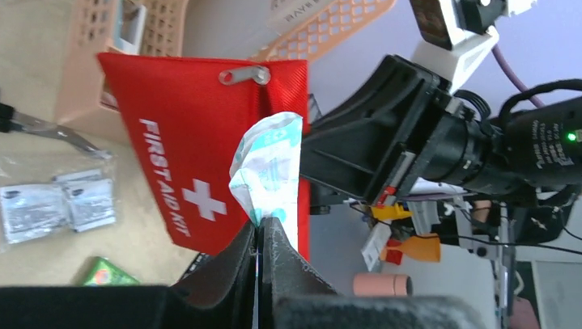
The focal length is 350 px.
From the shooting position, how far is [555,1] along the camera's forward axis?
542mm

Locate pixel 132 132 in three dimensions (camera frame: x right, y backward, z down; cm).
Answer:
(-11.4, -24.7, -2.3)

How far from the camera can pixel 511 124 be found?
0.25m

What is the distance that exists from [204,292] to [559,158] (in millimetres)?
244

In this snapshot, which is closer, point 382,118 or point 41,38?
point 382,118

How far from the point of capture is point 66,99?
342 millimetres

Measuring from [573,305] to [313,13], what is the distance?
312.1cm

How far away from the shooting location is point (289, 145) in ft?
0.41

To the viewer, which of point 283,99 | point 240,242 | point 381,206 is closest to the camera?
point 240,242

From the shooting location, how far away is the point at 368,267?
0.98m

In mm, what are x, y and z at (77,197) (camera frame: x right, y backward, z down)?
(-220, -350, 34)

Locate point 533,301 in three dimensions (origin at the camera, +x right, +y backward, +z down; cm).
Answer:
(179.2, -258.6, 101.3)

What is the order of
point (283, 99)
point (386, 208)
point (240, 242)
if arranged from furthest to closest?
point (386, 208) > point (283, 99) > point (240, 242)

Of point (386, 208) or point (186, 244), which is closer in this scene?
point (186, 244)

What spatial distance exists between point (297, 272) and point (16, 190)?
0.34 m

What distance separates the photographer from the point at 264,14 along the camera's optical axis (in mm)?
325

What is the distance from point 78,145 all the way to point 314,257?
523 mm

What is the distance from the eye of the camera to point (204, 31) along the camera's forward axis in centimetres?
40.9

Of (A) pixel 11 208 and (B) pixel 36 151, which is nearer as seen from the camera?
(A) pixel 11 208

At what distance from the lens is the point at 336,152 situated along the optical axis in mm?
252

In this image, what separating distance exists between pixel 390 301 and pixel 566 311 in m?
3.27

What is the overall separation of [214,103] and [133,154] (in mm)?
261

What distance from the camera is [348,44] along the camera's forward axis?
2.403 feet
